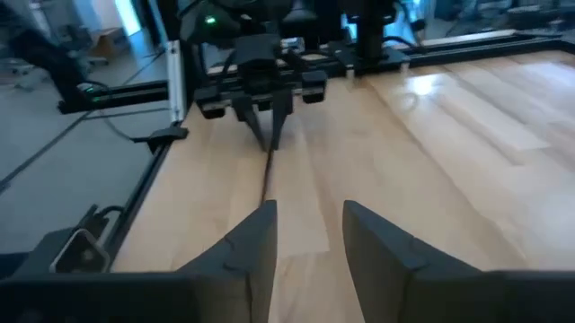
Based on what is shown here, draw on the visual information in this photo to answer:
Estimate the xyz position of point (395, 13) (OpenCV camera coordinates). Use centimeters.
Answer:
(19.9, -27.2, 52.3)

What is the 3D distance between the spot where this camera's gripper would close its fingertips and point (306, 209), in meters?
0.183

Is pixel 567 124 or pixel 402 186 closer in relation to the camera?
pixel 402 186

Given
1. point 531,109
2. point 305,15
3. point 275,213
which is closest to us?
point 275,213

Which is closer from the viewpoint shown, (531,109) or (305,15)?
(531,109)

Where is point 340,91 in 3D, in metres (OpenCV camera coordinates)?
(0.099, -0.130, 0.519)

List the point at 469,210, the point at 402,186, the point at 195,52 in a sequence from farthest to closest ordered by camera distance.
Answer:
1. the point at 195,52
2. the point at 402,186
3. the point at 469,210

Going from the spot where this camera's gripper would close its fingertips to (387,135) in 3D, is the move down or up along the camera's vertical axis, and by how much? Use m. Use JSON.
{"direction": "up", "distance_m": 0.055}

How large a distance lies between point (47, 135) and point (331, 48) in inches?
116.04

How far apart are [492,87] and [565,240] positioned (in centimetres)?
31.8

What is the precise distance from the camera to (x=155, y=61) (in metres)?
3.891

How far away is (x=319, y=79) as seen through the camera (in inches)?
15.41

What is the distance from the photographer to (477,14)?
344.3 centimetres

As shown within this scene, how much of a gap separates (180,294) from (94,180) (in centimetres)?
221.7

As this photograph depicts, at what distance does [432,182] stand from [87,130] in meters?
2.961

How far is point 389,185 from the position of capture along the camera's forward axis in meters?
0.304

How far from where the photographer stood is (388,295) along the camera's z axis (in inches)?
2.81

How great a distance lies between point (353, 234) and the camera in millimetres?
94

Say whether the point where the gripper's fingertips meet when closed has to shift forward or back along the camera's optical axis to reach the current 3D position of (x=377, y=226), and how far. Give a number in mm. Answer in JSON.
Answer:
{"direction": "back", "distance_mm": 27}

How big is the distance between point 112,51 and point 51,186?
3184mm

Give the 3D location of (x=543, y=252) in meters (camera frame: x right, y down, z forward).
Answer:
(0.198, 0.068, 0.222)

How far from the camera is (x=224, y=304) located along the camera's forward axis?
0.126ft

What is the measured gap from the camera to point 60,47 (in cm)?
53.2

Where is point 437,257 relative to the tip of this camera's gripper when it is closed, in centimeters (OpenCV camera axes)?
(2.3, 0.3, -4.4)

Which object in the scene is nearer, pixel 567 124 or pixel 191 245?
pixel 191 245

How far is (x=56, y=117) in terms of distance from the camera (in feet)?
9.466

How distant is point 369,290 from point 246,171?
0.921 feet
